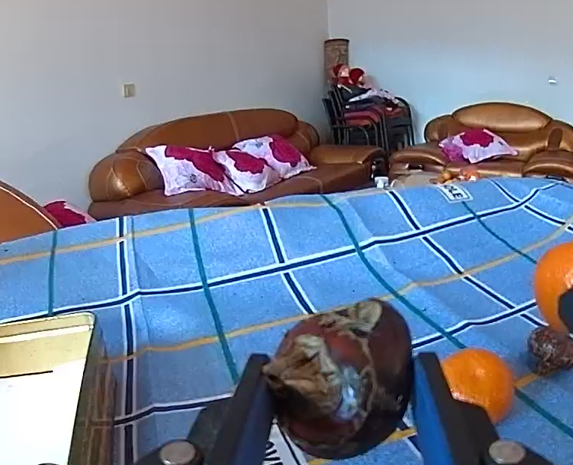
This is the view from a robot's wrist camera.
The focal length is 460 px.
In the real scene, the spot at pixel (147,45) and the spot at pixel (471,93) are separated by 9.4 feet, point to point.
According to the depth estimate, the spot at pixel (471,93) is 12.8 feet from the camera.
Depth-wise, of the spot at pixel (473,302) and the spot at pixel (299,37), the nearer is the spot at pixel (473,302).
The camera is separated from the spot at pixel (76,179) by 8.5 feet.
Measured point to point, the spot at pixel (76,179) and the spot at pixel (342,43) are 10.2 feet apart.
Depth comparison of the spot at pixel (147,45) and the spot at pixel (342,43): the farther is the spot at pixel (342,43).
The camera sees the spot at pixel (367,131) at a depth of 13.1 feet.
